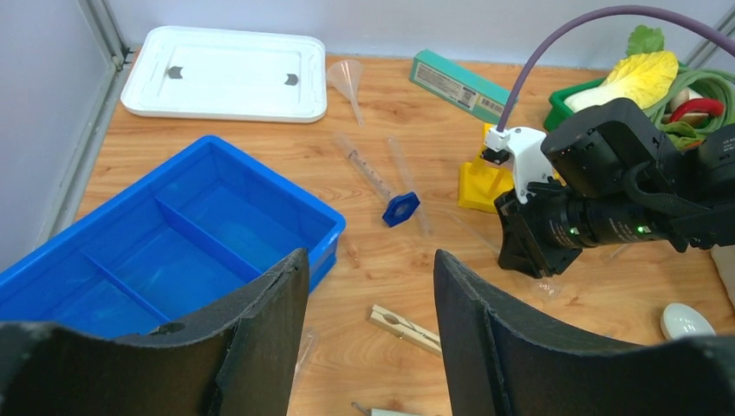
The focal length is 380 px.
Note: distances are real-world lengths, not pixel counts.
[INFO] Euclidean distance the spot at (373, 100) to the spot at (705, 263): 21.9in.
[INFO] distance camera to the spot at (705, 263): 21.0in.
[INFO] distance camera to the spot at (446, 177): 22.0in.
[INFO] spatial distance the spot at (611, 137) to the spot at (446, 177): 11.6in.
[INFO] distance camera to the spot at (611, 137): 10.6in.
[INFO] direct distance the spot at (645, 259)–the spot at (237, 371): 24.1in.
[INFO] farther target (the spot at (478, 373), the spot at (645, 259)): The spot at (645, 259).
